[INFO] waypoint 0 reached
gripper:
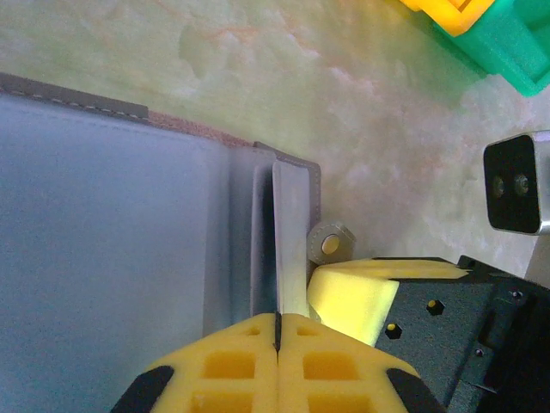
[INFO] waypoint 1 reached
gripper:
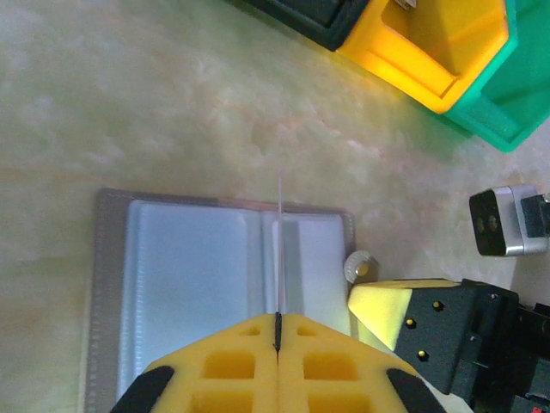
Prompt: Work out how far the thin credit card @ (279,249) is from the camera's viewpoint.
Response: 18.1 centimeters

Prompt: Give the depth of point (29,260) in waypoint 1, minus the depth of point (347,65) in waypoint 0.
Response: -5.4 centimeters

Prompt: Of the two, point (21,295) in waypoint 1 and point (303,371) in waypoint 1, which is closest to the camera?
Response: Point (303,371) in waypoint 1

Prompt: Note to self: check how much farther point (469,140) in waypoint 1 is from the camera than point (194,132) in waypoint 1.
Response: 17.8 centimeters

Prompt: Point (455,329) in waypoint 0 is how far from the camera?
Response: 12.1 centimeters

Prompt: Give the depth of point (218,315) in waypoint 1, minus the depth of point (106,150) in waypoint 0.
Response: 5.2 centimeters

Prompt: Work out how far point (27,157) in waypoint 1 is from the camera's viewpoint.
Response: 13.6 centimeters

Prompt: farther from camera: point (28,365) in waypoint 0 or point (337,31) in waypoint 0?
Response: Point (337,31) in waypoint 0

